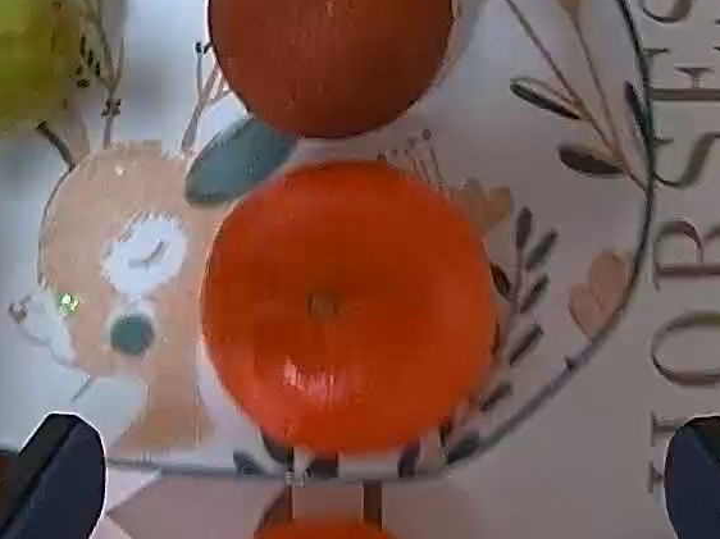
Which way does the oval patterned plate at pixel (69, 233) travel if it's shoved inward, toward the photo's middle, right or left?
[A] left
[B] right
[B]
A snug case is made for the orange at pixel (347, 286) and another for the oval patterned plate at pixel (69, 233). Which case should the gripper reach for to store the oval patterned plate at pixel (69, 233), the smaller box or the bigger box?
[A] the smaller box
[B] the bigger box
[B]
Along a one-metre shelf, which could you line up more of, end to end: the brownish fruit at pixel (326, 1) or the oval patterned plate at pixel (69, 233)?
[A] the oval patterned plate
[B] the brownish fruit
[B]
When a scanner sweeps this picture from top to bottom, does it reach the brownish fruit at pixel (326, 1) earlier than the orange at pixel (347, 286)?
[A] no
[B] yes
[B]
